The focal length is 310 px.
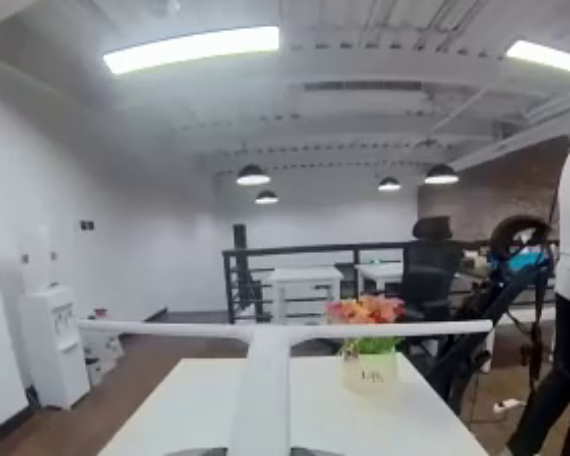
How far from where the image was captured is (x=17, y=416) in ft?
4.360

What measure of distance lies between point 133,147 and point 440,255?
3.714 metres

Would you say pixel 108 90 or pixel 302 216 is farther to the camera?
pixel 302 216

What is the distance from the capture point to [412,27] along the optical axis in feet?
8.871

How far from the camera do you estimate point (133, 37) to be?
8.149 feet

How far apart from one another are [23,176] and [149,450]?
2.588 metres

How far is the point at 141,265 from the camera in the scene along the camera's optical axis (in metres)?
3.683

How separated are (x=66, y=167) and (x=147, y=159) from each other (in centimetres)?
165.2

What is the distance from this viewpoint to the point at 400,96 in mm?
3610

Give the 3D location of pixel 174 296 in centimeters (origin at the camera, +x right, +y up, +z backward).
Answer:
(-176.0, -105.2, -458.2)

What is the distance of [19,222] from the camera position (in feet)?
6.268

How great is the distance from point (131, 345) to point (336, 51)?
3.830m

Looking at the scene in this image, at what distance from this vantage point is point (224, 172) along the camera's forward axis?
510.4 centimetres

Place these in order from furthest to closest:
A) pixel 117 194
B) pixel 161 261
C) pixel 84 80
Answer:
pixel 161 261
pixel 117 194
pixel 84 80

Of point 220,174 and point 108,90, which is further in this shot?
point 220,174

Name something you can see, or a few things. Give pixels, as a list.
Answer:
- handle [261, 395]

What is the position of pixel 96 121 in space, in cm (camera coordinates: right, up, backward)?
(-203.4, 124.9, -304.3)

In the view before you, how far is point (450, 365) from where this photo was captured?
73.5 cm
